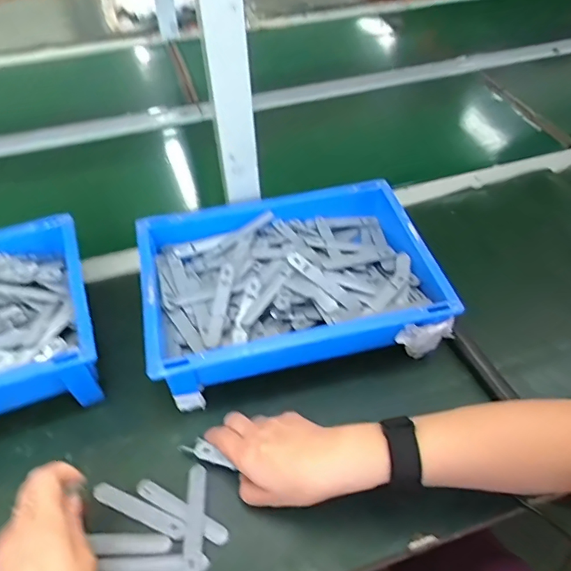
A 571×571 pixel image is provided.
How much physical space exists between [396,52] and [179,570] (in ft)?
4.938

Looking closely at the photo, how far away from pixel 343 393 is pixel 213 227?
244 millimetres

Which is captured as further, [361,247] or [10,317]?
[361,247]

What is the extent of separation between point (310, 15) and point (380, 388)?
104.0 cm

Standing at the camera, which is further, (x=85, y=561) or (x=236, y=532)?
(x=236, y=532)

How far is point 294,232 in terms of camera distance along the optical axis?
590 mm

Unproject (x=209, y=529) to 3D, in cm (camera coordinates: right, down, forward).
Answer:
(-6.7, 21.4, 42.8)

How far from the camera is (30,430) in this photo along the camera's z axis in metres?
0.493

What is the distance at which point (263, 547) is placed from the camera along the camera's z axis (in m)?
0.424

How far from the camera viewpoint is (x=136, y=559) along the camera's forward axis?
0.411 meters

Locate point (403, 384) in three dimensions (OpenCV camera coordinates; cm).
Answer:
(12.6, 10.7, 52.5)

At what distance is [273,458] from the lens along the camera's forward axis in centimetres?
40.5

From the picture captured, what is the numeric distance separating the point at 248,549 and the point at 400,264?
12.87 inches

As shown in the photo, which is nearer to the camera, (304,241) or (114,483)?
(114,483)

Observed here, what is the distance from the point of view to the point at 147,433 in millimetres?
487

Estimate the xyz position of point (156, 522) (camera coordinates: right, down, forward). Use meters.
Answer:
(-0.114, 0.208, 0.430)

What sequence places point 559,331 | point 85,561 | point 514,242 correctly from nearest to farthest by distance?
point 85,561
point 559,331
point 514,242

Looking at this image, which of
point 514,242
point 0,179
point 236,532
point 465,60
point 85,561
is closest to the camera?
point 85,561

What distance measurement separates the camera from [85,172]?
1.772m

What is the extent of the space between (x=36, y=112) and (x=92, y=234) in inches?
23.33

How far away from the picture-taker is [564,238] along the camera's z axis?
660 millimetres

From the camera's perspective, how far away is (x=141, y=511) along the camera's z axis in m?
0.436

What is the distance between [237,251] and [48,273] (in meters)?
0.205
